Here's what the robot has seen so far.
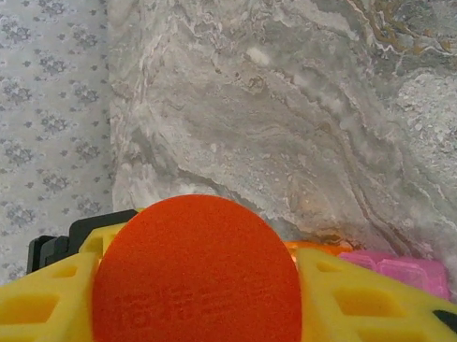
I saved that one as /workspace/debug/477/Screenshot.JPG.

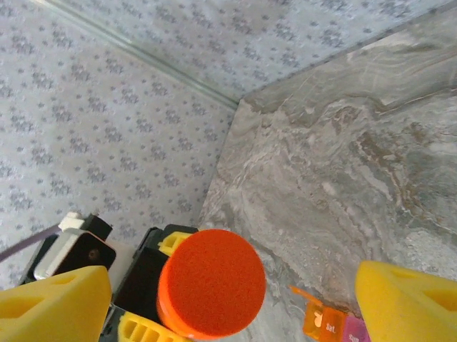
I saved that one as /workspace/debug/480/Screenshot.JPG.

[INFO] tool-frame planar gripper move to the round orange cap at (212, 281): 0.009 m to the left, 0.030 m down
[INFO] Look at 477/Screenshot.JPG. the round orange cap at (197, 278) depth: 0.075 m
